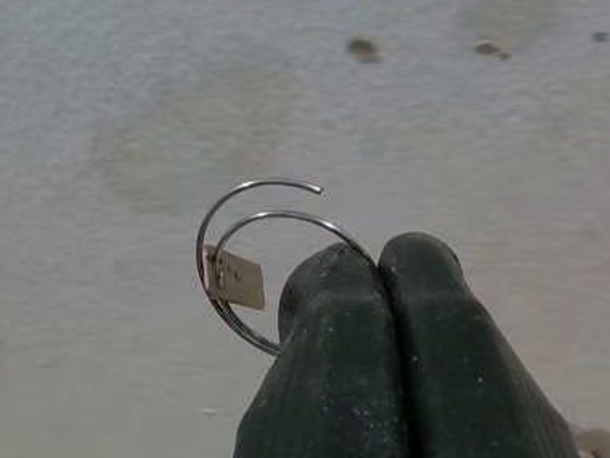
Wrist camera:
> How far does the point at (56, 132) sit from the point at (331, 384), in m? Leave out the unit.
0.167
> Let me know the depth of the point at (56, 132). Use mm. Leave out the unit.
203
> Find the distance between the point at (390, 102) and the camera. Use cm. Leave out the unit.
17.6
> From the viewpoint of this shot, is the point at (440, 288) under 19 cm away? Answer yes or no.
yes
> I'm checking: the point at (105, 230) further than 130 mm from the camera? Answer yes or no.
yes
